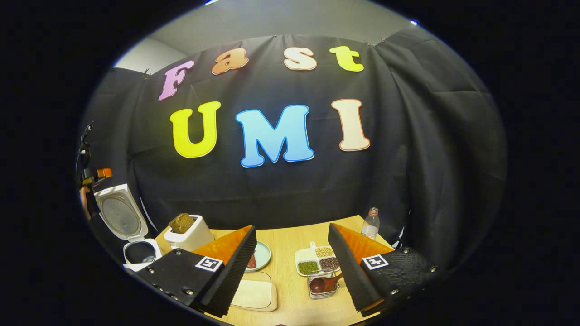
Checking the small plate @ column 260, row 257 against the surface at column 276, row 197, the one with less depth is the small plate @ column 260, row 257.
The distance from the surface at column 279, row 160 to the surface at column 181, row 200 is 608 mm.
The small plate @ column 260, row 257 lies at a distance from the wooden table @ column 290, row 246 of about 130 mm.
